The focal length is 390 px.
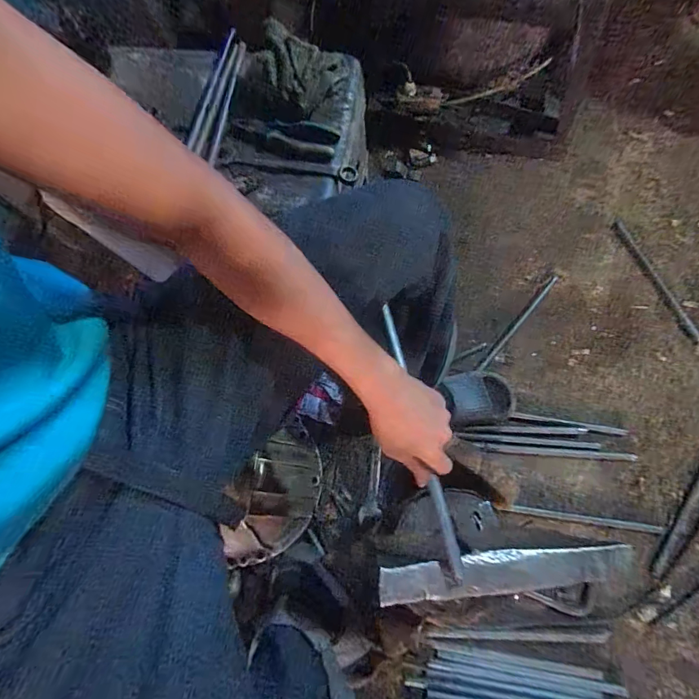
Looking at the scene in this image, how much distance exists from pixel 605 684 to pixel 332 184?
98.1 centimetres

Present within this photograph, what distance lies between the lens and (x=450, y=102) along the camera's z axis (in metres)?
1.038

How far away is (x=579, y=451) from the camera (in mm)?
793

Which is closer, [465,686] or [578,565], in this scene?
[578,565]

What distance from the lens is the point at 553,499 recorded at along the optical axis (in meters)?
0.766

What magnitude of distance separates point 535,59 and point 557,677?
132.8 centimetres

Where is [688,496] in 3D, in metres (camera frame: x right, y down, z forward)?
(0.686, 0.299, 0.760)

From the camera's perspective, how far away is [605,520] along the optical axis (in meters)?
0.750

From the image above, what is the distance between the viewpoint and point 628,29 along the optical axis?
1.193 meters

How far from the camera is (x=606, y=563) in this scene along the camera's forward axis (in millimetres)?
444

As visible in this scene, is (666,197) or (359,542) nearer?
(359,542)

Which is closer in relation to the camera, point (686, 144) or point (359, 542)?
point (359, 542)

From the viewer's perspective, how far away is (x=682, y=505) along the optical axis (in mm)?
757

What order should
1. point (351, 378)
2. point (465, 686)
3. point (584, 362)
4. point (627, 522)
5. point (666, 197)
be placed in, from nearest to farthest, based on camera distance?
point (351, 378)
point (465, 686)
point (627, 522)
point (584, 362)
point (666, 197)

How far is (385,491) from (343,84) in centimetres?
73.3

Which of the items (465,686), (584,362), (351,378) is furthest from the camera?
(584,362)

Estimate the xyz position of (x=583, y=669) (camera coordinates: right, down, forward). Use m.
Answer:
(0.426, 0.582, 0.679)

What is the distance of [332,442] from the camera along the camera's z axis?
2.758 ft

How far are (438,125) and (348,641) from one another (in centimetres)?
119.5

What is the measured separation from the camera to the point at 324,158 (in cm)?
58.2

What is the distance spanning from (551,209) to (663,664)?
971 mm

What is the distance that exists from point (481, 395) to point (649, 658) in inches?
22.17

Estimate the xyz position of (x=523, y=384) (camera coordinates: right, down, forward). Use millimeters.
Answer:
(380, 77, 841)
